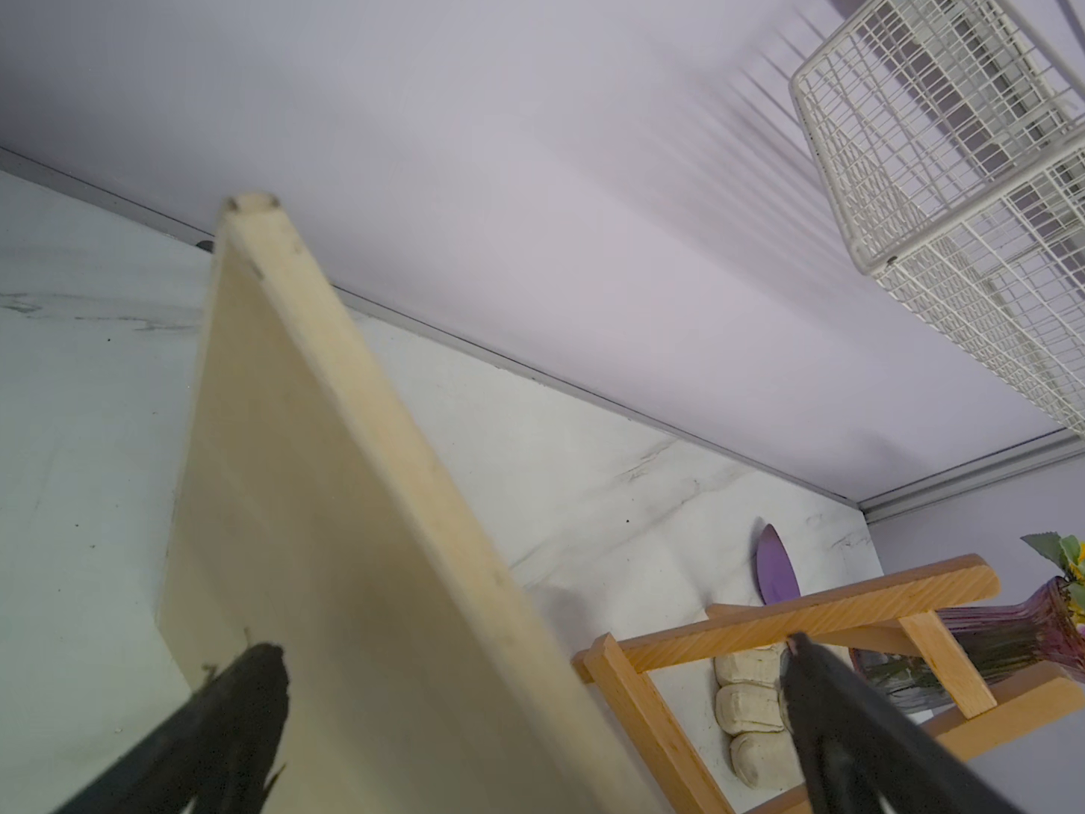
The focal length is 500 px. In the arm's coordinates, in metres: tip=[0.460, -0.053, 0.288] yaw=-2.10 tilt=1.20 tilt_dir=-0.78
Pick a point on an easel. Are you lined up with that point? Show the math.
Easel: pixel (877, 614)
Spot straight below the gripper: (278, 760)
Offset right in the image ≈ 0.289 m
Offset up in the image ≈ 0.068 m
Image right, in the arm's axes = (cos(yaw), sin(yaw)) = (cos(-2.10), sin(-2.10)) = (-0.505, -0.863)
Image up, in the arm's axes = (-sin(yaw), cos(yaw)) = (0.863, -0.505)
Move = offset right × image right + offset up × image up = 0.289 × (-0.505, -0.863) + 0.068 × (0.863, -0.505) = (-0.087, -0.284) m
Target = tip + move = (0.460, -0.053) + (-0.087, -0.284) = (0.373, -0.337) m
Length of the move = √((-0.087)² + (-0.284)²) = 0.297 m
Lined up (within 0.02 m)? 0.297 ≥ 0.02, so no
